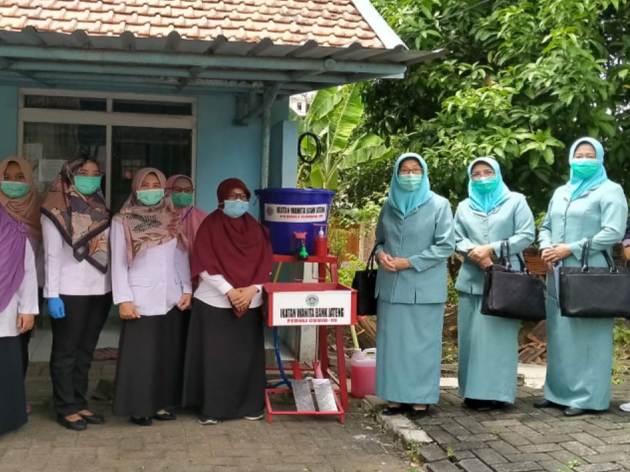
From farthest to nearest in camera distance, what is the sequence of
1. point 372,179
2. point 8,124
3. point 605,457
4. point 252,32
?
point 372,179
point 8,124
point 252,32
point 605,457

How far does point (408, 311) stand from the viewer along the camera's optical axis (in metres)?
5.36

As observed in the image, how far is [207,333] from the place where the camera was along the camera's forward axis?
520cm

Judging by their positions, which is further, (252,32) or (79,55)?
(252,32)

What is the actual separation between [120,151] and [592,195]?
15.7 feet

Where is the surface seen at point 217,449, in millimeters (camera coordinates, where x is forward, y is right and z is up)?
(4709, -596, -1302)

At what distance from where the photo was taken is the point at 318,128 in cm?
1395

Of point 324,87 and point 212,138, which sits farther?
point 212,138

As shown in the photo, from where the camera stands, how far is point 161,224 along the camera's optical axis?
16.7 feet

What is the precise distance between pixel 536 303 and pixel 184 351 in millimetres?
2428

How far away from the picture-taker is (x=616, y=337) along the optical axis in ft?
29.3

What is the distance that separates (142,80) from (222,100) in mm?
1475

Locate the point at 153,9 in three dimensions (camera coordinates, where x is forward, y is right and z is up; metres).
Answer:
(6.04, -1.27, 1.79)

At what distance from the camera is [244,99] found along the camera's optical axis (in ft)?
25.9

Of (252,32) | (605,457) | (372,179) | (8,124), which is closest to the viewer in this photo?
(605,457)

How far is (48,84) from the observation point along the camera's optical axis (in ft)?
24.4

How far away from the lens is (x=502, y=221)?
5435 millimetres

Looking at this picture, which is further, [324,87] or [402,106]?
[402,106]

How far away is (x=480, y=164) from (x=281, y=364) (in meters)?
2.13

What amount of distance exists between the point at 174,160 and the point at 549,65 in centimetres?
387

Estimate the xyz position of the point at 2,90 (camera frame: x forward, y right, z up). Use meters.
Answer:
(7.65, -3.12, 1.45)

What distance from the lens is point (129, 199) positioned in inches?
203

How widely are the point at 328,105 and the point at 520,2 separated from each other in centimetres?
615
